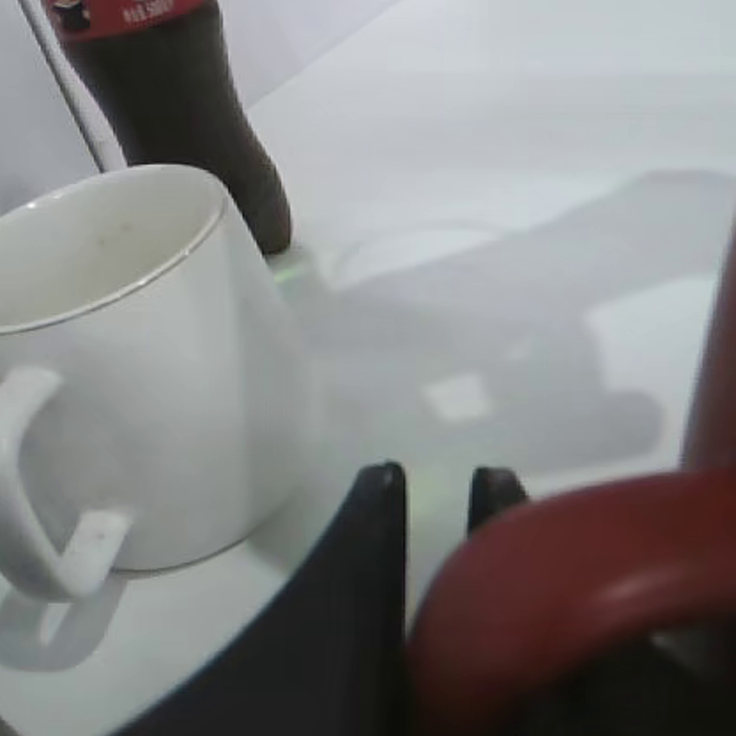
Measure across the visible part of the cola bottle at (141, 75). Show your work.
Actual size ≈ 5.3 cm
Opposite edges: (92, 93), (224, 47)
Size in pixels = √((224 - 92)² + (93 - 47)²) = 140 px
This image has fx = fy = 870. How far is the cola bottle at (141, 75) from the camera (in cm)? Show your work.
Depth = focal length × actual size / size in pixels = 870 × 5.3 / 140 = 32.9 cm
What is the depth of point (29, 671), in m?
0.227
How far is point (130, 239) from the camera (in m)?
0.278
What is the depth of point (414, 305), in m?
0.328
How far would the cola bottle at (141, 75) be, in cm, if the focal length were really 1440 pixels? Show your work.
Depth = focal length × actual size / size in pixels = 1440 × 5.3 / 140 = 54.5 cm
